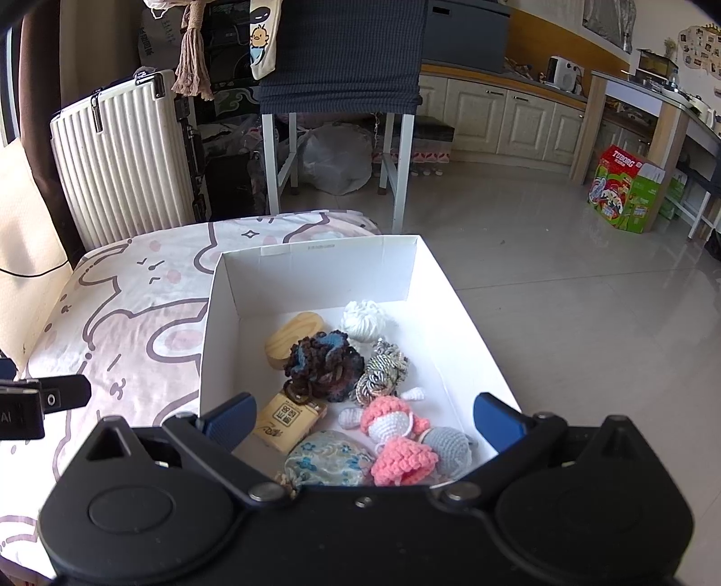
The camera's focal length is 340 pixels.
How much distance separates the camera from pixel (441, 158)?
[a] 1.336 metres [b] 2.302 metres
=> a
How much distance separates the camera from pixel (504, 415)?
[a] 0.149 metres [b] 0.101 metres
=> b
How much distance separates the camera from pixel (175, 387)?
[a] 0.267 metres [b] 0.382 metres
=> b
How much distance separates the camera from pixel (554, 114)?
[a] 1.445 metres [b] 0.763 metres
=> a
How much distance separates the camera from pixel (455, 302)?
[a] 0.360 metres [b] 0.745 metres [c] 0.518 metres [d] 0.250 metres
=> a
